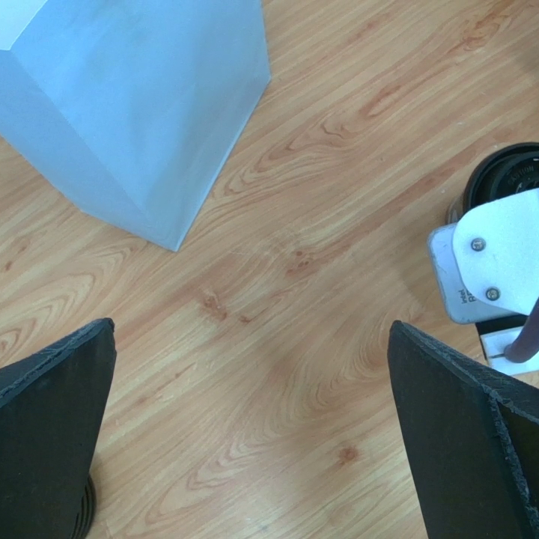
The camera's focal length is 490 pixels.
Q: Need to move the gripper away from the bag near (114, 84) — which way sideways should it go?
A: Right
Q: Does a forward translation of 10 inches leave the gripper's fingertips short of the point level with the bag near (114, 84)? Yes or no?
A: No
